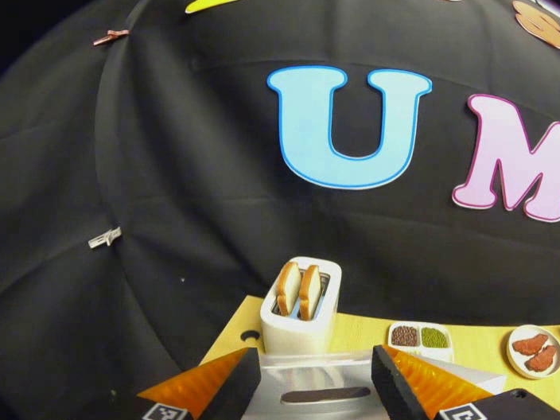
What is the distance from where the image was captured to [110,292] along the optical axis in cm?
62.2

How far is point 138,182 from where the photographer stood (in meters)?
0.64

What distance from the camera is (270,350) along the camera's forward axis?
43.6cm

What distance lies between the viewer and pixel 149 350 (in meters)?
0.72

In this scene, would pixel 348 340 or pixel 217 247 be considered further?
pixel 217 247

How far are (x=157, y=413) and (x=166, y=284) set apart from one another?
79.2cm

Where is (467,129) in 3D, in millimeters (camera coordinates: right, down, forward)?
(370, -209, 395)

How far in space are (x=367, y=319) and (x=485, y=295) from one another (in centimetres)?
36.8

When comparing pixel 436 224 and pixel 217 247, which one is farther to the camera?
pixel 217 247

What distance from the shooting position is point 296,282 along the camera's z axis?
18.26 inches

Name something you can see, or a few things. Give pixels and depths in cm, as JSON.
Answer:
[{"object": "toaster", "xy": [300, 307], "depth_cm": 42.0}]

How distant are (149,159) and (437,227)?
75.7 centimetres

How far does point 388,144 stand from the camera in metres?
0.47

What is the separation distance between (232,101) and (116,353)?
35.83 inches

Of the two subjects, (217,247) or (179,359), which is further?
(179,359)

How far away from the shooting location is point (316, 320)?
39.9cm

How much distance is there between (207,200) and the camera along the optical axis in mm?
631

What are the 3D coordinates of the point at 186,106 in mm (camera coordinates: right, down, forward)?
(-235, -296, 553)
